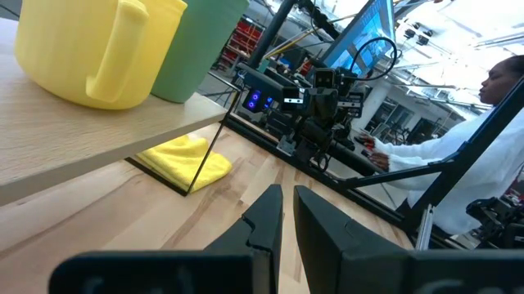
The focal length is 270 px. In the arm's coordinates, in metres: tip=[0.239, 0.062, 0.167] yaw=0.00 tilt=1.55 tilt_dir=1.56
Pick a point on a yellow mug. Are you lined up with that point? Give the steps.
Yellow mug: pixel (92, 46)
Where the gripper would land if lowered straight down: below the picture
Error right in the picture ≈ -0.125 m
Error up in the picture ≈ 0.069 m
Picture right, in the arm's axes = (cos(yaw), sin(yaw)) = (cos(0.00), sin(0.00)) = (1.000, 0.000)
Picture up, in the arm's axes = (-sin(yaw), cos(yaw)) = (0.000, 1.000)
Move = error right × picture right + error up × picture up = -0.125 × (1.000, 0.000) + 0.069 × (0.000, 1.000) = (-0.125, 0.069) m
New position = tip + move = (0.239, 0.062) + (-0.125, 0.069) = (0.114, 0.131) m
Distance to move = √((-0.125)² + 0.069²) = 0.143 m
Lined up (within 0.02 m)? 0.143 ≥ 0.02, so no
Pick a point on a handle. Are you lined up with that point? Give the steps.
Handle: pixel (104, 85)
Where the gripper would land if lowered straight down: below the picture
Error right in the picture ≈ -0.108 m
Error up in the picture ≈ 0.061 m
Picture right, in the arm's axes = (cos(yaw), sin(yaw)) = (cos(0.00), sin(0.00)) = (1.000, 0.000)
Picture up, in the arm's axes = (-sin(yaw), cos(yaw)) = (0.000, 1.000)
Move = error right × picture right + error up × picture up = -0.108 × (1.000, 0.000) + 0.061 × (0.000, 1.000) = (-0.108, 0.061) m
New position = tip + move = (0.239, 0.062) + (-0.108, 0.061) = (0.131, 0.123) m
Distance to move = √((-0.108)² + 0.061²) = 0.124 m
Lined up (within 0.02 m)? 0.124 ≥ 0.02, so no
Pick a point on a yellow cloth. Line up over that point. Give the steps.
Yellow cloth: pixel (175, 158)
Where the gripper would land if lowered straight down: below the picture
Error right in the picture ≈ -0.085 m
Error up in the picture ≈ 0.311 m
Picture right, in the arm's axes = (cos(yaw), sin(yaw)) = (cos(0.00), sin(0.00)) = (1.000, 0.000)
Picture up, in the arm's axes = (-sin(yaw), cos(yaw)) = (0.000, 1.000)
Move = error right × picture right + error up × picture up = -0.085 × (1.000, 0.000) + 0.311 × (0.000, 1.000) = (-0.085, 0.311) m
New position = tip + move = (0.239, 0.062) + (-0.085, 0.311) = (0.154, 0.373) m
Distance to move = √((-0.085)² + 0.311²) = 0.322 m
Already lined up (within 0.02 m)? 0.322 ≥ 0.02, so no
